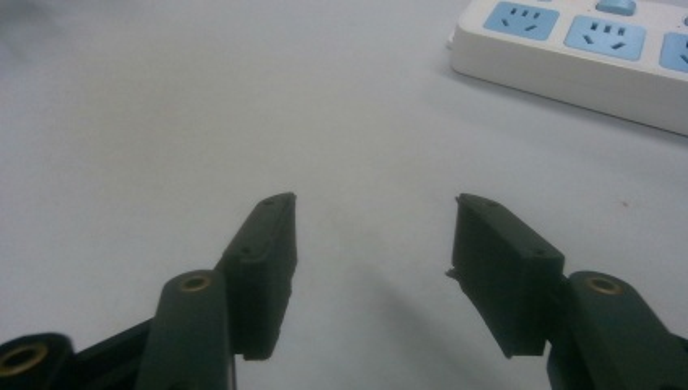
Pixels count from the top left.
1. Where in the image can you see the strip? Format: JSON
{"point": [568, 60]}
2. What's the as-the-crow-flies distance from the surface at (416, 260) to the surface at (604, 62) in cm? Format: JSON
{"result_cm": 13}
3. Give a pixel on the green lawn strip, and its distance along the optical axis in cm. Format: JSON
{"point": null, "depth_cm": null}
